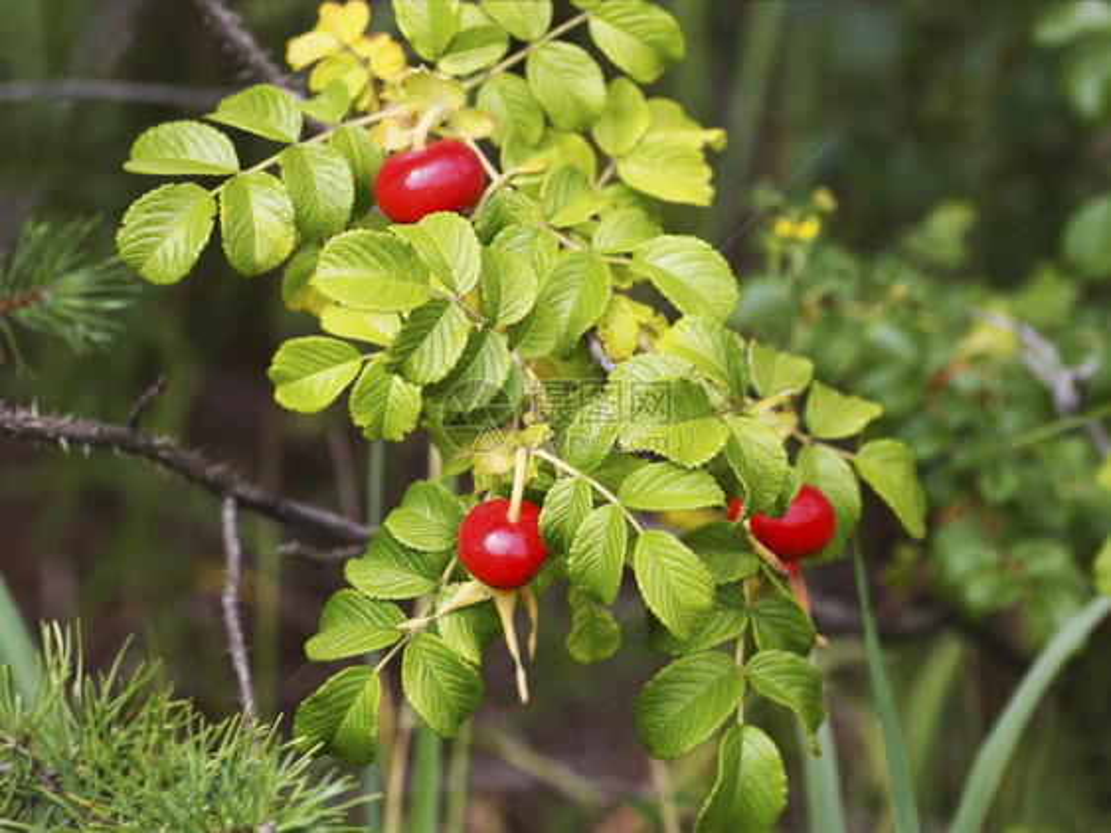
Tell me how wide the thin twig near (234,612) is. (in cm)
0.4 cm
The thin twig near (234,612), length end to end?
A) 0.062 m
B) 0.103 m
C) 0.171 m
A) 0.062 m
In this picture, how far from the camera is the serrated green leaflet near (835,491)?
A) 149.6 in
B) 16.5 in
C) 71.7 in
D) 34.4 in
B) 16.5 in
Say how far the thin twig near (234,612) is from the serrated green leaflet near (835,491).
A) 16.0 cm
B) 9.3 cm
A) 16.0 cm
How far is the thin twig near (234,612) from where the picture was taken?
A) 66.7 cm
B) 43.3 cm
B) 43.3 cm
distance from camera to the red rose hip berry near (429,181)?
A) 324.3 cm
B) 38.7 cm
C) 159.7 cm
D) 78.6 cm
B) 38.7 cm
